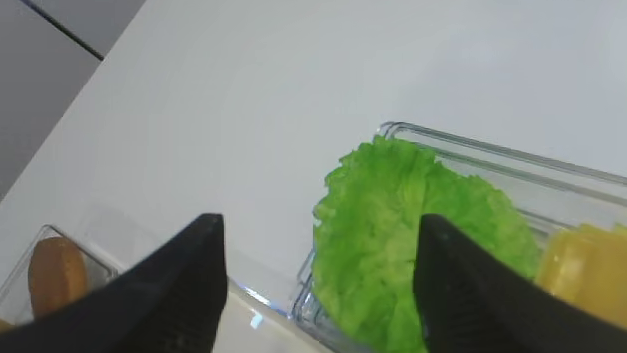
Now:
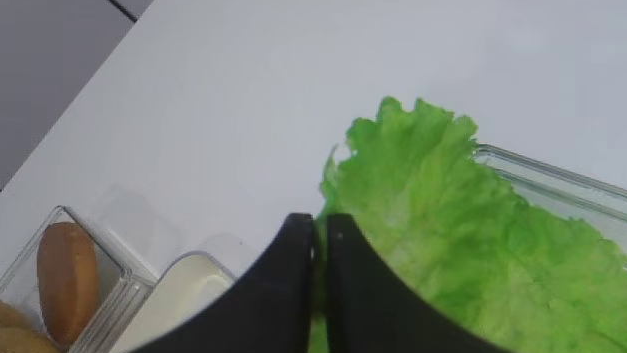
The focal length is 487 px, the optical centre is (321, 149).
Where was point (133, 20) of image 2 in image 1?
[100, 59]
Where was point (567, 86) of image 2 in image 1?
[471, 78]
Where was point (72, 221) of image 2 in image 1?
[60, 236]
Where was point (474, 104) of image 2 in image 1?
[401, 100]
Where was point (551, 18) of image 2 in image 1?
[457, 25]
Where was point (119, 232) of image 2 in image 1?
[103, 245]
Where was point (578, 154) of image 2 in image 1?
[480, 130]
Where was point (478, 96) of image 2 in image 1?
[403, 93]
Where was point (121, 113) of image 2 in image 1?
[96, 140]
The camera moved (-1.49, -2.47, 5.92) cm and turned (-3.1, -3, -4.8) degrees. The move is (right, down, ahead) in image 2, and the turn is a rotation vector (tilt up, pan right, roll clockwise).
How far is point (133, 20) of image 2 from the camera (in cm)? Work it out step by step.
In image 1: (100, 59)
Lens distortion: small
Corrected for the turn = (100, 59) rotated by (3.1, 3, 4.8) degrees = (137, 17)
Shift in x = 137 - 133 = 4 px, too small to triangulate
Depth by eye ≈ 98.5 cm
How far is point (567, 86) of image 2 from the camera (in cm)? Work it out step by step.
In image 1: (471, 78)
Lens distortion: small
Corrected for the turn = (471, 78) rotated by (3.1, 3, 4.8) degrees = (508, 64)
Shift in x = 508 - 567 = -59 px
Pixels from centre = 508 - 321 = 187 px
Depth = (focal length × move right - pixels from centre × move ahead) / shift = (487 × (-1.49) - 187 × 5.92) / (-59) = (-725.63 - 1107.04) / (-59) = -1832.67 / (-59) = 31.1 cm
